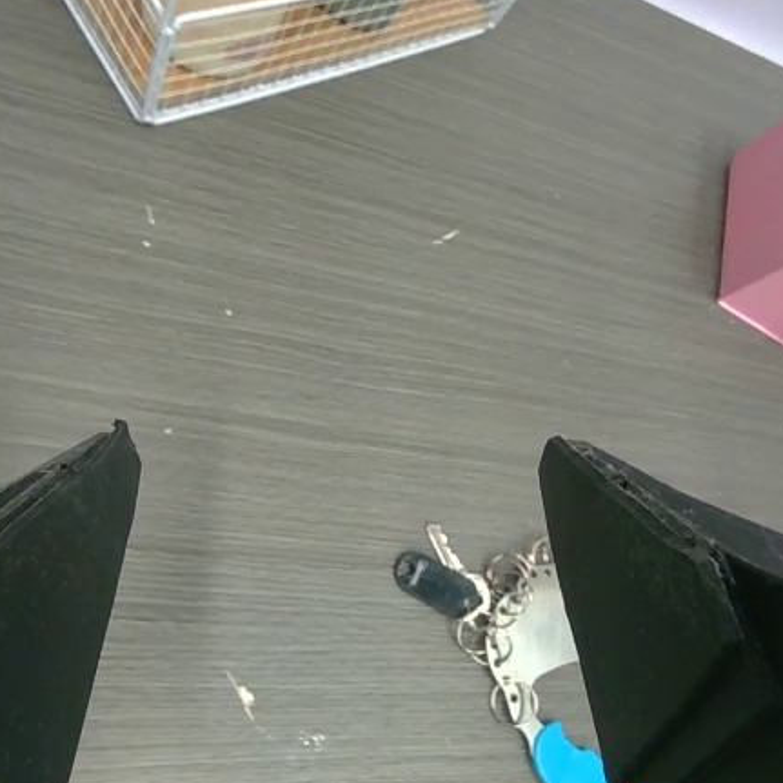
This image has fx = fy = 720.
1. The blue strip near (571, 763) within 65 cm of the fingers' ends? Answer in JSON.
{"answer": true}
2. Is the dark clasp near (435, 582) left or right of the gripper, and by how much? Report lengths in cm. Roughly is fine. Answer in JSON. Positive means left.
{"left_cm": -4}
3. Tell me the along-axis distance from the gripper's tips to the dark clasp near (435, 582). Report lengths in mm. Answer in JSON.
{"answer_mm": 67}
